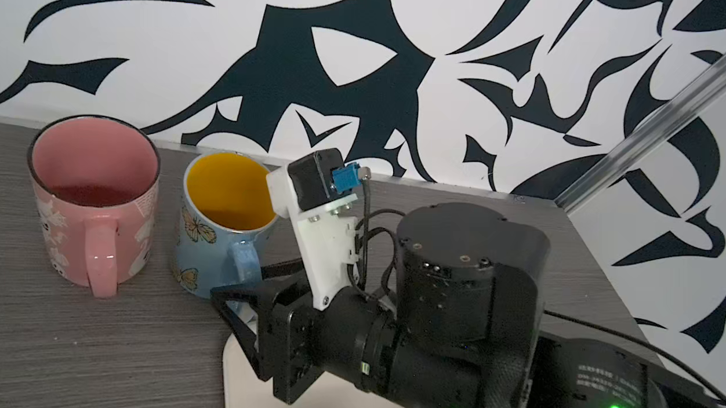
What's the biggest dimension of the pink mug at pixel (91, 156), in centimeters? 12.7 cm.
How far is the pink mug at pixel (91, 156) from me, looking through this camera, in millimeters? 322 mm.
